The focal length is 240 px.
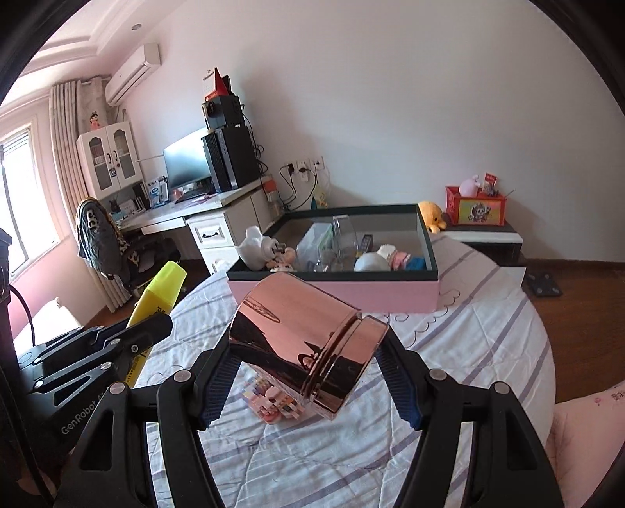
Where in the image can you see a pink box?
(336, 293)

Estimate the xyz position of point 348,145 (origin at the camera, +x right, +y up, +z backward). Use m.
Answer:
(0.233, 0.709, -1.252)

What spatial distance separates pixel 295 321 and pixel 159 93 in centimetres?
236.7

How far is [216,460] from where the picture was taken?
0.148 metres

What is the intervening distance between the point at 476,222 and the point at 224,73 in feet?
6.023

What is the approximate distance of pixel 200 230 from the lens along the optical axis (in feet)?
4.022

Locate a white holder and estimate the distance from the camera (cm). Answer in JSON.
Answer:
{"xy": [256, 248], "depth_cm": 34.2}

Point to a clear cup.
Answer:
(344, 238)

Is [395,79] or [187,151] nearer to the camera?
[395,79]

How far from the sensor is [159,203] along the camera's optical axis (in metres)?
1.876

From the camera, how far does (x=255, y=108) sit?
127.9 cm

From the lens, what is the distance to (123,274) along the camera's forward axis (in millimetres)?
1398

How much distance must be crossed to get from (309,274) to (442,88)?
1368 mm

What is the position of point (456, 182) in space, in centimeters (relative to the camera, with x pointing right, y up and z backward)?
(85.8, 49.6, -114.2)

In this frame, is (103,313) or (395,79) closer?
(395,79)

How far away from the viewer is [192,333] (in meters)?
0.311

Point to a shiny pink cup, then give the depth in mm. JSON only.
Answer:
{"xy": [305, 340], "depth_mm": 78}

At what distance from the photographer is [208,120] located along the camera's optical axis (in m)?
1.115

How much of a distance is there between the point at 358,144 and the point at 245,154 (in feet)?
2.182

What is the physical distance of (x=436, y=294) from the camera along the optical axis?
9.59 inches

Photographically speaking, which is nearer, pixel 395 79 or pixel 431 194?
pixel 395 79
